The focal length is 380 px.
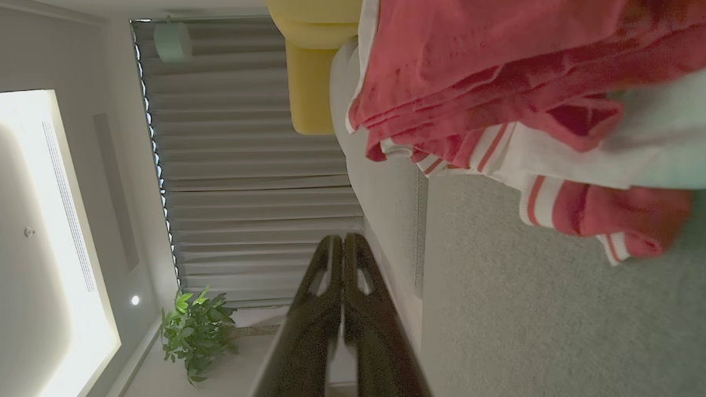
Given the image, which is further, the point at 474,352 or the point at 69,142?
the point at 69,142

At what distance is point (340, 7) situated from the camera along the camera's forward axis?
1.120 metres

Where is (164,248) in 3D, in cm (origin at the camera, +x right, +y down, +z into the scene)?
(-197.7, 52.3, 392.0)

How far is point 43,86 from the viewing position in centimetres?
257.4

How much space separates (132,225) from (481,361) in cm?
416.9

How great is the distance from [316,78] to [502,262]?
107.10 inches

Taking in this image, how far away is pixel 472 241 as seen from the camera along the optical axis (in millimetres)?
262

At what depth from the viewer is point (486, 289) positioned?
0.795 feet

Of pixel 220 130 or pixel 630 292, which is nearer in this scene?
pixel 630 292

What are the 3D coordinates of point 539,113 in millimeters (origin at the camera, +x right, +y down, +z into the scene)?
(61, -28, 128)

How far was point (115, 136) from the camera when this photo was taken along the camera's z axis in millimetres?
3498

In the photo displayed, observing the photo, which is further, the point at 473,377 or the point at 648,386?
the point at 473,377

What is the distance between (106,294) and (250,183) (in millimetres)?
1592

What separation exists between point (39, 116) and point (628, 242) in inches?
127.47

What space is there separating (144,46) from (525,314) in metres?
4.017

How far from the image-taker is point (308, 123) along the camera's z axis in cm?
295.4

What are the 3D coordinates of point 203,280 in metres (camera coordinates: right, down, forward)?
(-1.635, 0.902, 4.087)

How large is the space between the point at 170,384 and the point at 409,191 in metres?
3.443

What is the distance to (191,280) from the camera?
4080mm

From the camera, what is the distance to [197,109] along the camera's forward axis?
3593 mm

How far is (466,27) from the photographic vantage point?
0.129 meters

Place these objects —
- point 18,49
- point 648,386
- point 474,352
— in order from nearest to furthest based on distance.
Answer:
point 648,386 < point 474,352 < point 18,49

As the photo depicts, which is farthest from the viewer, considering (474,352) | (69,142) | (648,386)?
(69,142)
